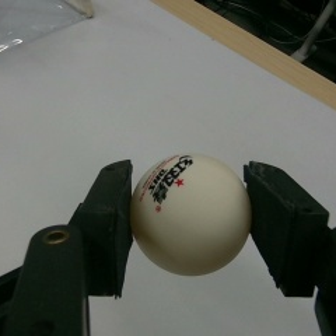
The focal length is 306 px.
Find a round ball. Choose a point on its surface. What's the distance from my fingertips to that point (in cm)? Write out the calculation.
Where the fingertips would meet: pixel (188, 185), depth ≈ 11.2 cm
Round ball: pixel (192, 213), depth ≈ 8.5 cm
Forward = object depth - fingertip depth = 8.5 - 11.2 = -2.7 cm
Right of the fingertips ≈ -0.1 cm
Down from the fingertips ≈ 0.6 cm
Total distance = sqrt(forward^2 + right^2 + down^2) = sqrt((-2.7)^2 + (-0.1)^2 + 0.6^2) = 2.8 cm
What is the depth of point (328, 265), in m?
0.069
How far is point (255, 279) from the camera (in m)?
0.230
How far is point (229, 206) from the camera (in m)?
0.087
